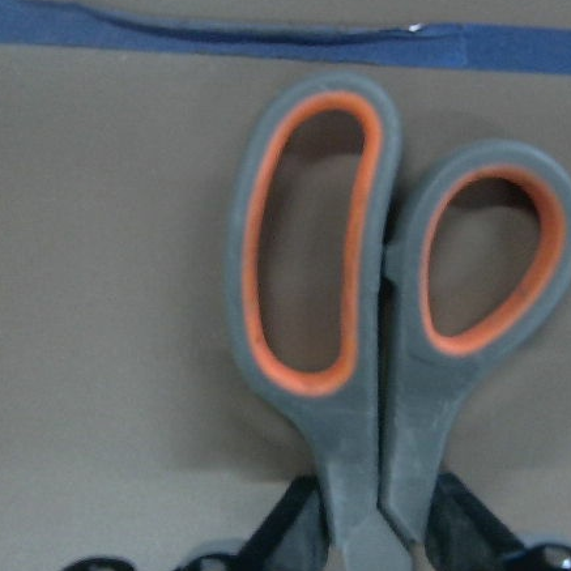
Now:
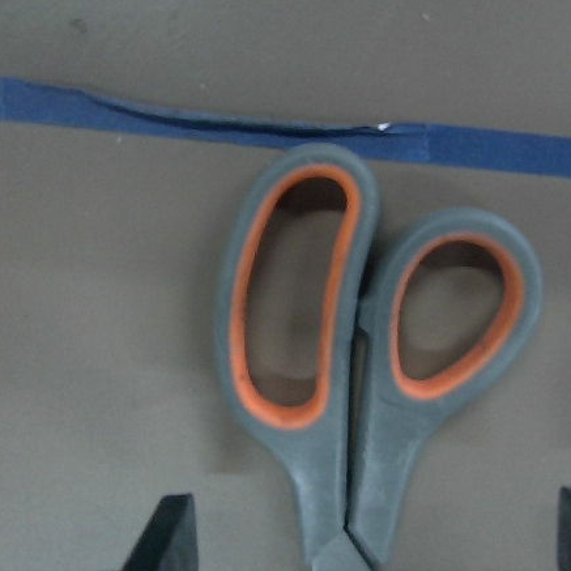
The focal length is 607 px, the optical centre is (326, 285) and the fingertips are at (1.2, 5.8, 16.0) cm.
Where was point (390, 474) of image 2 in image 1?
[424, 441]
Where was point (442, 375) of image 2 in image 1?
[478, 327]
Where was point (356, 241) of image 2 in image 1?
[378, 178]
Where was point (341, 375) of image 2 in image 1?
[369, 332]
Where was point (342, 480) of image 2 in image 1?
[373, 450]
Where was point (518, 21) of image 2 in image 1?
out of view
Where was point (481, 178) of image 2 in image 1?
[523, 87]
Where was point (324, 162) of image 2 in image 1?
[340, 89]
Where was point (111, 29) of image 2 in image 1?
out of view
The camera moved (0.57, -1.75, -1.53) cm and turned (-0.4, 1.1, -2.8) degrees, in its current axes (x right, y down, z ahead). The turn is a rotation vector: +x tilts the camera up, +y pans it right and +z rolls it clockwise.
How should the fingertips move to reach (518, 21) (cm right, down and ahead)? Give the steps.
Match in image 1: out of view, so can't triangulate
Depth ≈ 14.8 cm
Right of the camera = (x - centre x) * depth / focal length = (518 - 326) * 14.8 / 607 = 4.7 cm
Down from the camera = (y - centre y) * depth / focal length = (21 - 285) * 14.8 / 607 = -6.4 cm
Offset = (right, down, depth) - fingertips = (4.7, -6.4, 14.8) - (1.2, 5.8, 16.0) = (3.5, -12.2, -1.2) cm
Would closing now pinch that exact spot? no
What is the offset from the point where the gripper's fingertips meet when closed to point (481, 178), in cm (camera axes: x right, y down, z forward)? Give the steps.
Match in image 1: (523, 87)
Lens distortion: small
Without the rotation = (523, 87) rotated by (0.4, -1.1, 2.8) degrees = (520, 93)
Disparity in y = 93 - 178 = -85 px
Pixels from centre = 93 - 285 = -192 px
Depth = (focal length * move down - pixels from centre * move ahead) / disparity = (607 * (-1.75) - (-192) * (-1.53)) / (-85) = (-1062.25 - 293.76) / (-85) = -1356.01 / (-85) = 16.0 cm
Right of the camera = (x - centre x) * depth / focal length = (481 - 326) * 16.0 / 607 = 4.1 cm
Down from the camera = (y - centre y) * depth / focal length = (178 - 285) * 16.0 / 607 = -2.8 cm
Offset = (right, down, depth) - fingertips = (4.1, -2.8, 16.0) - (1.2, 5.8, 16.0) = (2.9, -8.6, 0.0) cm
Would closing now pinch that exact spot? no
